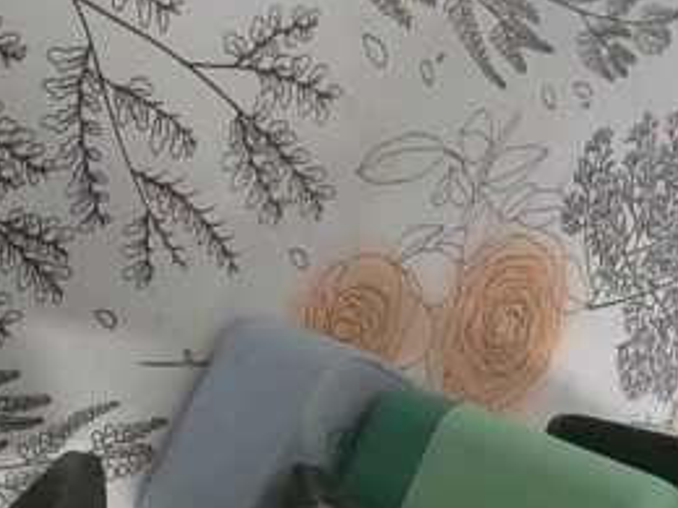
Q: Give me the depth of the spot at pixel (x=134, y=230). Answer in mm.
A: 154
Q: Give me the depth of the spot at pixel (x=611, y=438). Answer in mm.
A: 159
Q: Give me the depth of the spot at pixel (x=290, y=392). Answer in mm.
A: 154
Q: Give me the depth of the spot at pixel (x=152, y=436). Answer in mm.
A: 165
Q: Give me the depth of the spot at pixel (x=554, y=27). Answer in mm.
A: 208
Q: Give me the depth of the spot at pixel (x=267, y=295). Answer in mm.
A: 174
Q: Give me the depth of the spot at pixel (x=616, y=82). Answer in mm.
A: 225
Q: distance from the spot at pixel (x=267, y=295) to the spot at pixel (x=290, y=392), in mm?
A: 25
